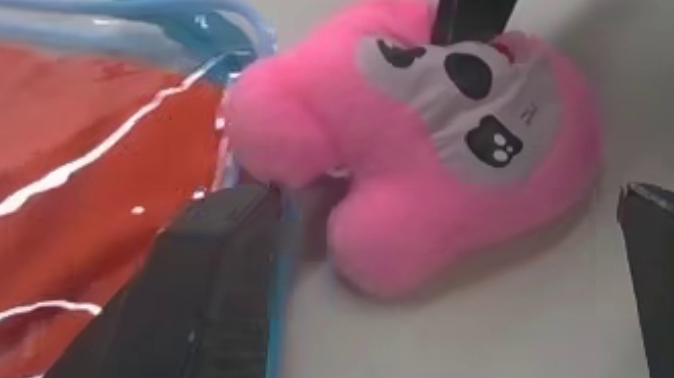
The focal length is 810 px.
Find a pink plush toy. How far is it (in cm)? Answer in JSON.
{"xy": [466, 144], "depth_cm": 22.9}
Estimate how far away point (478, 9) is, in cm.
24.6
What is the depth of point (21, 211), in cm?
22.4
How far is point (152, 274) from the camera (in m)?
0.073
